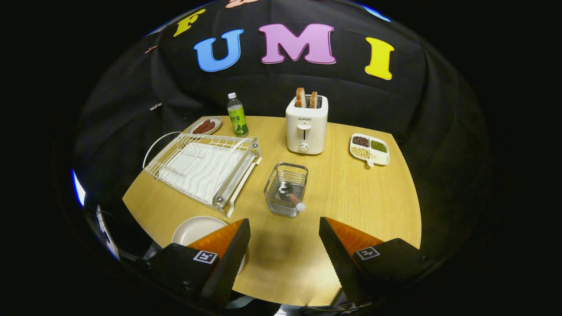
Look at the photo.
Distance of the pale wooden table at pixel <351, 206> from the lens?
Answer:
The camera is 312 mm from the pale wooden table at pixel <351, 206>.
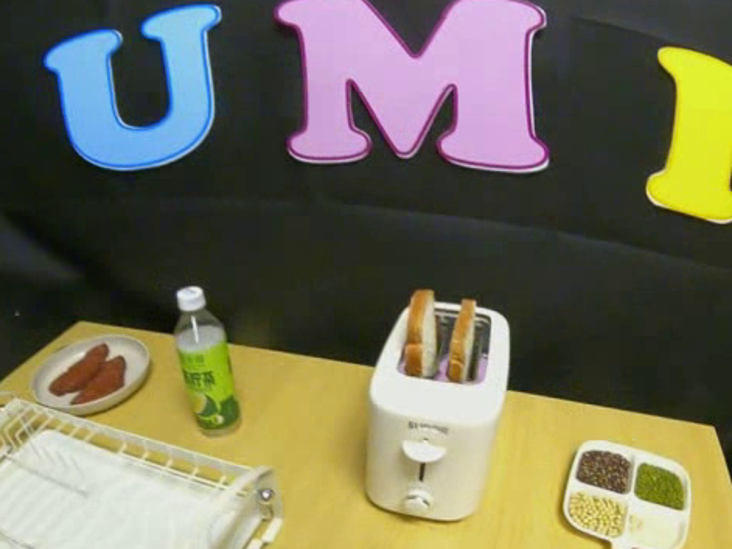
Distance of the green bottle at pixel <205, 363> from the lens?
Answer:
The camera is 529 mm from the green bottle at pixel <205, 363>.
